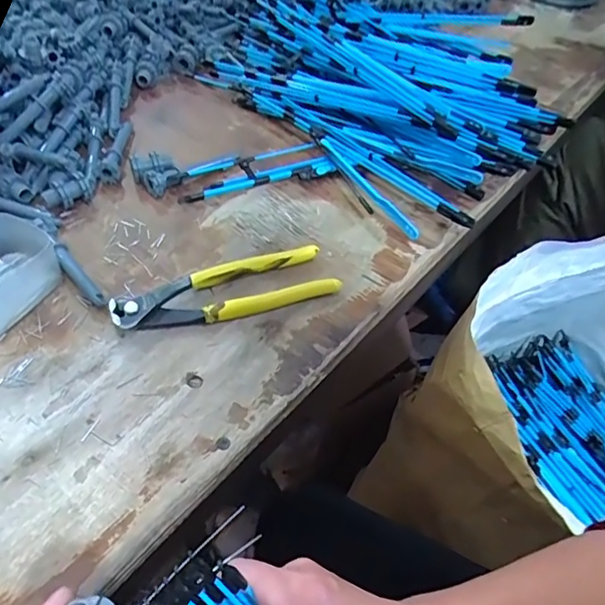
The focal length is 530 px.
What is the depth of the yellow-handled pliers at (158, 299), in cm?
39.2
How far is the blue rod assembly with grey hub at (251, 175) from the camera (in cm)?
47.5
